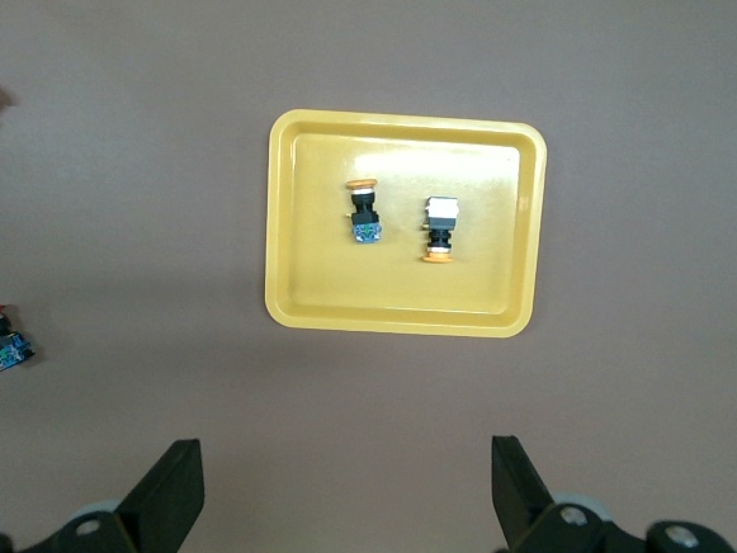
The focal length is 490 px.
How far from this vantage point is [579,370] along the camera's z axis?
0.65m

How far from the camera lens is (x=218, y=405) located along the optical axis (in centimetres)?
66.0

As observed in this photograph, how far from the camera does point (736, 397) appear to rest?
0.65 metres

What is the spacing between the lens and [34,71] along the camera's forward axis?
604mm

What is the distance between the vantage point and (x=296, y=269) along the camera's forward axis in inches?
24.90

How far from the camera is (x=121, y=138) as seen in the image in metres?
0.61

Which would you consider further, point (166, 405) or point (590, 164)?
point (166, 405)

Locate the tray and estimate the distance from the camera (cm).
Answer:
(396,322), 61.6 cm

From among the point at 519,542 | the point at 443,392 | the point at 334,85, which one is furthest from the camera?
the point at 443,392

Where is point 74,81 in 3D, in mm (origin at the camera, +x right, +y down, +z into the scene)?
(-364, -241, 605)

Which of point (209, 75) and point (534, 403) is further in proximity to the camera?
point (534, 403)

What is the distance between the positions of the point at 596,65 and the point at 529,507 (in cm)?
62.1

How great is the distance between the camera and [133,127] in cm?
61.1

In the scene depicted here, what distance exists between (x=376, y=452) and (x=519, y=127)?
0.46 metres

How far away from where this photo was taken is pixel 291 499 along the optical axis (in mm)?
676

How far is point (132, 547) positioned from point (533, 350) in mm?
607

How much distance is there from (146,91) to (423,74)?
0.34 meters

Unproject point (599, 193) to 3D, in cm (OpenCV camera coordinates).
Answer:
(29.3, -10.6, 61.2)
